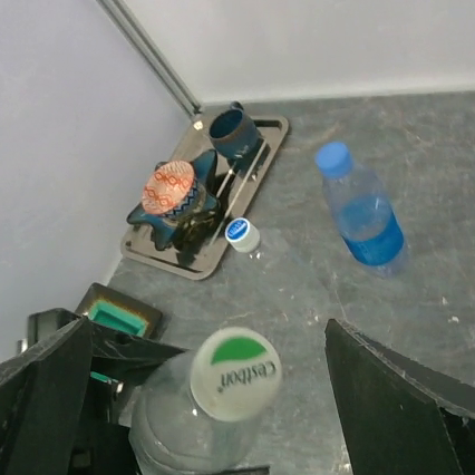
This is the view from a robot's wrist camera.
A robot computes the horizontal offset from the blue-labelled bottle seen at (356, 195) to the very short bottle seen at (217, 434) in image pixels, with x increasing rightward. Is that offset positive or negative? Answer: negative
Suppose the blue-labelled bottle seen at (356, 195) got nudged directly away from the very short bottle seen at (217, 434). Would it move to the right or left in the image? Answer: right
Does the very short bottle seen at (217, 434) miss out on being the more distant of it and the blue-labelled bottle seen at (356, 195) from the lens? Answer: yes
